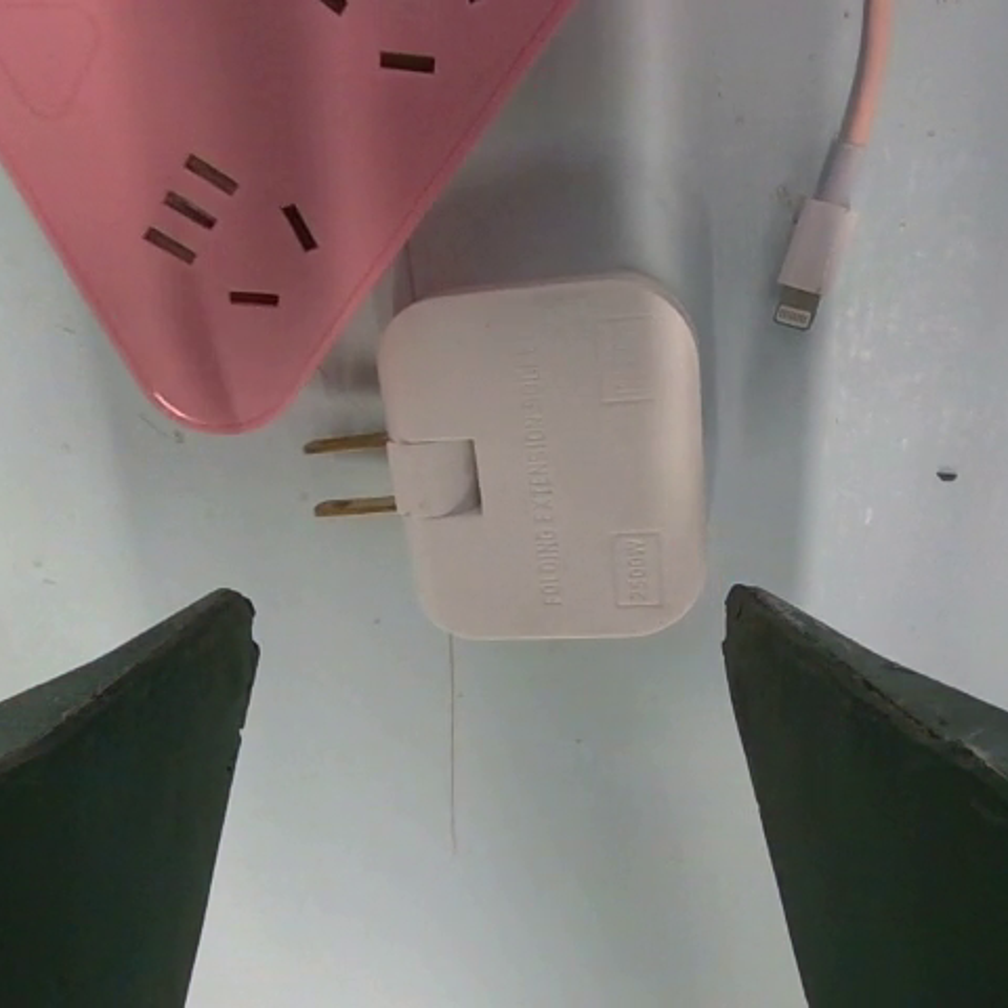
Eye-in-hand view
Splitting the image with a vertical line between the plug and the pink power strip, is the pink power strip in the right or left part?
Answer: Left.
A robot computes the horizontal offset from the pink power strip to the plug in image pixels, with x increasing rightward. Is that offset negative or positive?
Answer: Positive.
